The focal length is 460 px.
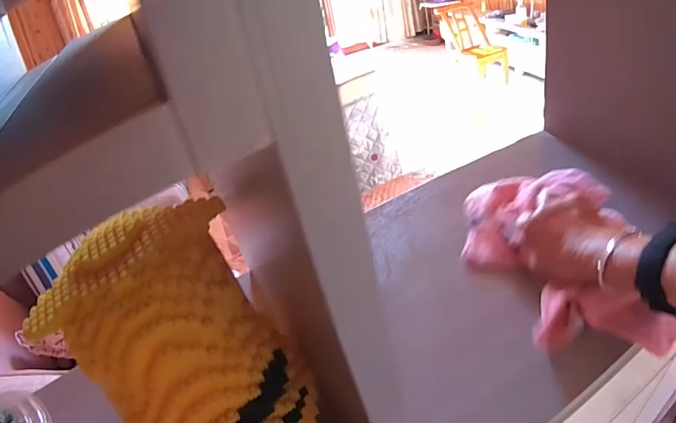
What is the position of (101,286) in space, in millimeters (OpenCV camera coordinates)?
(-138, 39, 236)

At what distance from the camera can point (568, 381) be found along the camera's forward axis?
1.100 feet

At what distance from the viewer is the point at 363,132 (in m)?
2.195

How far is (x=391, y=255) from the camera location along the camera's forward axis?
517mm

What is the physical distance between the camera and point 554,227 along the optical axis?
0.395 m

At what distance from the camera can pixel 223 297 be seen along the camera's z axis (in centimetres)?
27.1

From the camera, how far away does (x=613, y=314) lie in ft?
1.186

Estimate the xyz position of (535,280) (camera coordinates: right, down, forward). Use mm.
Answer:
(201, 68, 430)

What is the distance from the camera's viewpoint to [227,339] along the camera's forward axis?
0.883 feet

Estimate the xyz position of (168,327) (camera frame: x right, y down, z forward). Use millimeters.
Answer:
(-97, 63, 240)

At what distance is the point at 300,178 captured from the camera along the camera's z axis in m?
0.104

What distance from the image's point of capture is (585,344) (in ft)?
1.162
